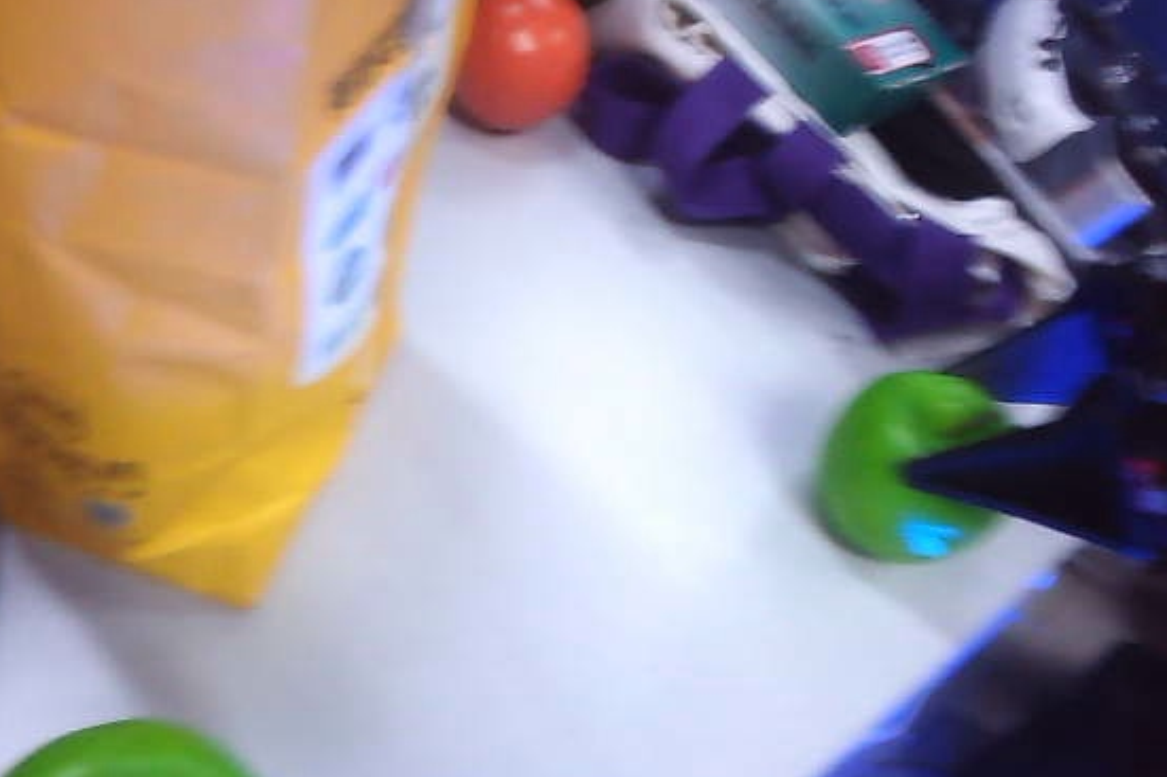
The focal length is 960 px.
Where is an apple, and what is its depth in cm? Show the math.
Pixel: (907, 416)
Edges: (897, 559), (923, 373)
Span in pixels = √((923 - 897)² + (559 - 373)²) = 188 px
Real span ≈ 7.9 cm
Distance from the camera = focal length · real span / span in pixels = 960 · 7.9 / 188 = 40.3 cm
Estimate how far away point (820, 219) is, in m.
0.52
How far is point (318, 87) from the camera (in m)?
0.18
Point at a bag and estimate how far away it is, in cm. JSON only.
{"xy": [181, 138], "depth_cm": 17.7}
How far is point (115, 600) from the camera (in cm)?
32.8
